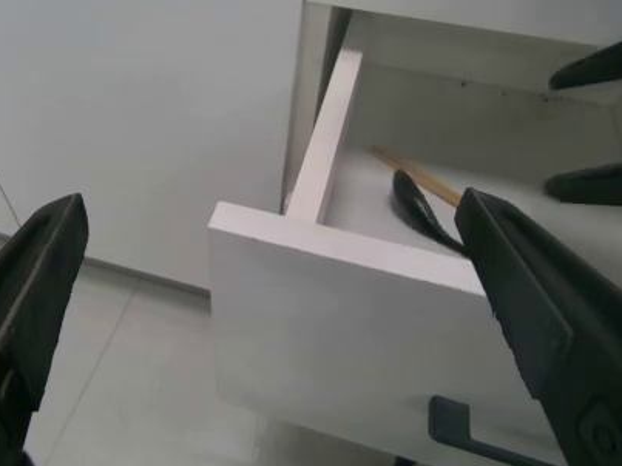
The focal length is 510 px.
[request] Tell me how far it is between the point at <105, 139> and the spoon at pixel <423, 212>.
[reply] 13.6 inches.
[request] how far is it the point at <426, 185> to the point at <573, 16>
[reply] 7.9 inches.
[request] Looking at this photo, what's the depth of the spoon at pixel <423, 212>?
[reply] 19.0 inches.
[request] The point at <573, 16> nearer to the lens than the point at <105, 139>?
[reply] Yes.
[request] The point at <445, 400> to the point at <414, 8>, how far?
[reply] 10.7 inches.
